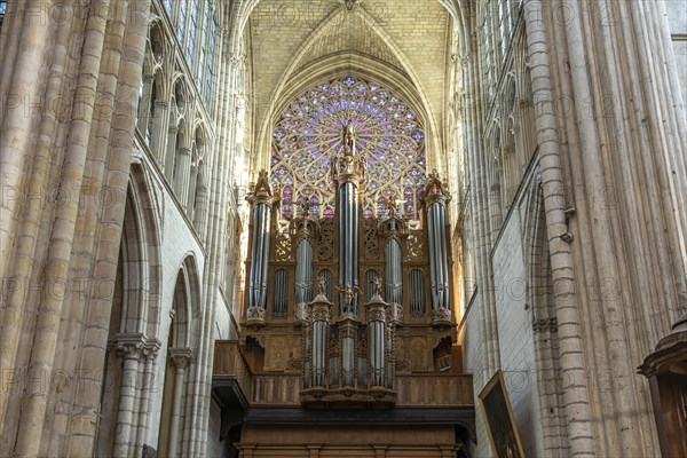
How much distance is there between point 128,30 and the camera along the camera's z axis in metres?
11.9

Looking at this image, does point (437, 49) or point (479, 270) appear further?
point (437, 49)

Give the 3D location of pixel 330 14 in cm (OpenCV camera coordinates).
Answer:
(-45, -730, 2764)

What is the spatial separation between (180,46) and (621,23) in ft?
30.9

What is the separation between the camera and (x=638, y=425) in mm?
9633

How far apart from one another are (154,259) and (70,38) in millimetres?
5171

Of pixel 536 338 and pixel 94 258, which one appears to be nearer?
pixel 94 258

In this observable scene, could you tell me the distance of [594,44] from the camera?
38.1 ft

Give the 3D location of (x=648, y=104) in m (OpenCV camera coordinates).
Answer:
(3.99, -1.62, 10.62)

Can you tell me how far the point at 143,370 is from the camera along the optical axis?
1415cm

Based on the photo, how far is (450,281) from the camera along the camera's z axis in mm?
23969

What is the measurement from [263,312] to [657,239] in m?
14.8

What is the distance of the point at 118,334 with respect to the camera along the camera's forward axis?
14000mm

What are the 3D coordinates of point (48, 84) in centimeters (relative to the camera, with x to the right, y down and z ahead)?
(-369, -181, 1016)

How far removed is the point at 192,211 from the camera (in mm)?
18500

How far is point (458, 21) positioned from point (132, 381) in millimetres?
13975

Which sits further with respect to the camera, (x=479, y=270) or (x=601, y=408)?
(x=479, y=270)

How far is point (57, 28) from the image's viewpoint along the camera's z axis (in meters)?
10.5

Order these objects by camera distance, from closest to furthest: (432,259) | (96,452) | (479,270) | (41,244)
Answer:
(41,244) < (96,452) < (479,270) < (432,259)

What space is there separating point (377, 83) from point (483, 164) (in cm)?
1058

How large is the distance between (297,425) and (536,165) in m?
10.4

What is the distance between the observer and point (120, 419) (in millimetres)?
13383

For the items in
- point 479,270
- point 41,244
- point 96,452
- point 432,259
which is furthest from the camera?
point 432,259
